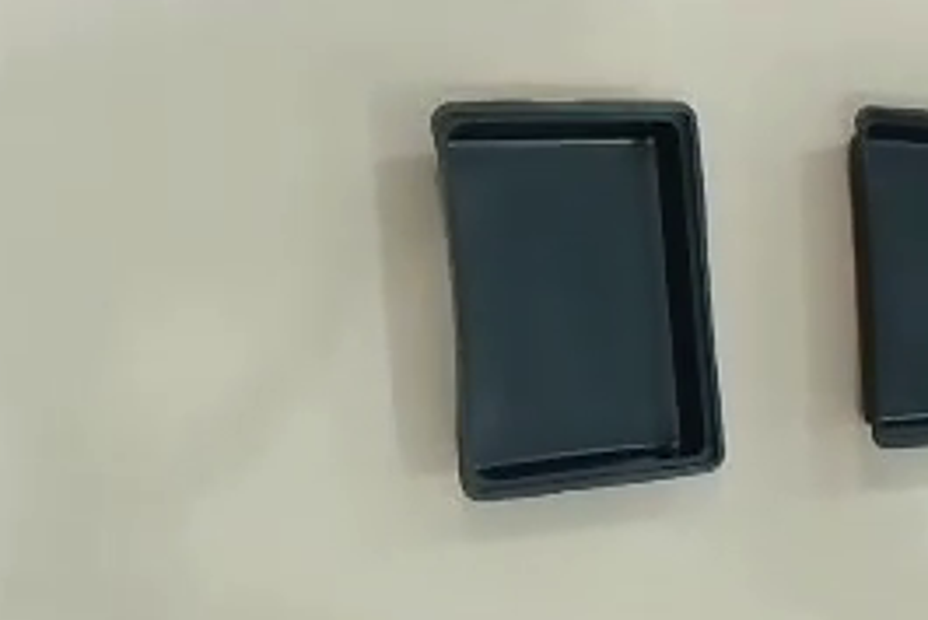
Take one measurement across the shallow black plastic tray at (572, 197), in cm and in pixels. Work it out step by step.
True size ≈ 12.7 cm
Edges: (456, 302), (704, 282)
Size in pixels = √((704 − 456)² + (302 − 282)²) = 249 px
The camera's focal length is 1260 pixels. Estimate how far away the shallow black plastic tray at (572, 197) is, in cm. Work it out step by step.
Distance from the camera = focal length × true size ÷ size in pixels = 1260 × 12.7 ÷ 249 = 64.3 cm
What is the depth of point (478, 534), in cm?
62.7
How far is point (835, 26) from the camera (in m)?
0.683
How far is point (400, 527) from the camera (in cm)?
61.1
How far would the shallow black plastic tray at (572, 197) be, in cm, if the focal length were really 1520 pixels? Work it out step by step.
Distance from the camera = focal length × true size ÷ size in pixels = 1520 × 12.7 ÷ 249 = 77.5 cm
